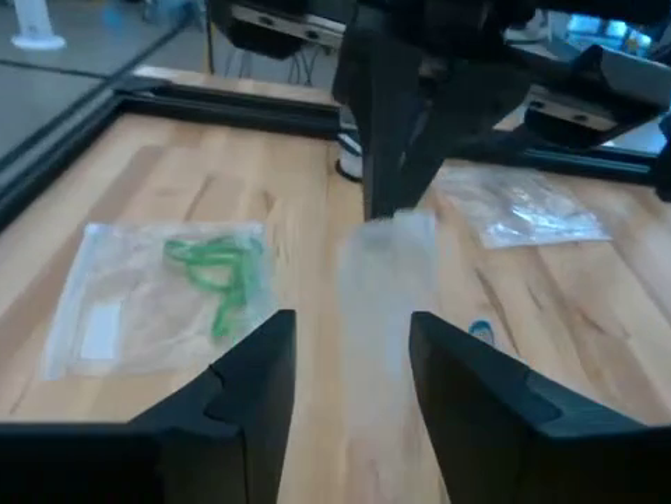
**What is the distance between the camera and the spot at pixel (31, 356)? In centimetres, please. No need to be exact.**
29 cm

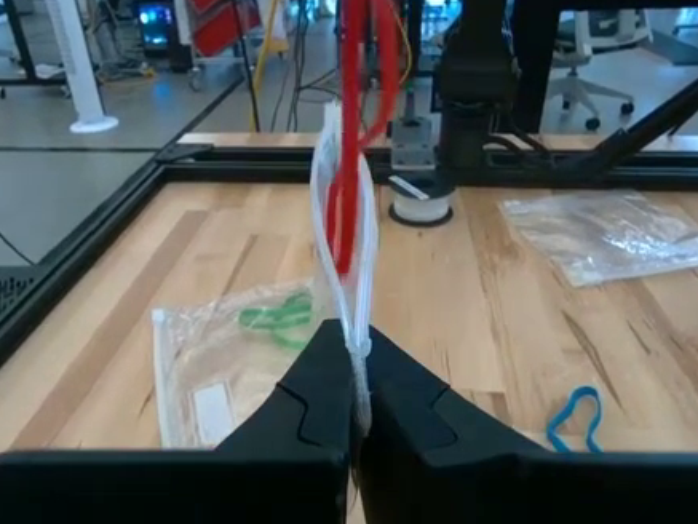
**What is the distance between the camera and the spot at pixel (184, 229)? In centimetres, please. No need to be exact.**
53 cm

